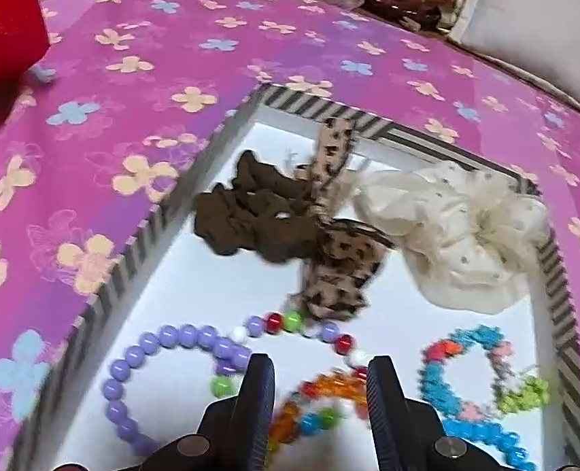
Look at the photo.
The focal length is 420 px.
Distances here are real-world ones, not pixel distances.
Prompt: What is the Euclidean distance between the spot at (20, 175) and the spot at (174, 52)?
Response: 22.4 cm

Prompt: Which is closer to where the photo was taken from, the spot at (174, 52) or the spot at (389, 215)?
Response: The spot at (389, 215)

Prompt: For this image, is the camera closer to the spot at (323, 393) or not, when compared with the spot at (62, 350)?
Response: No

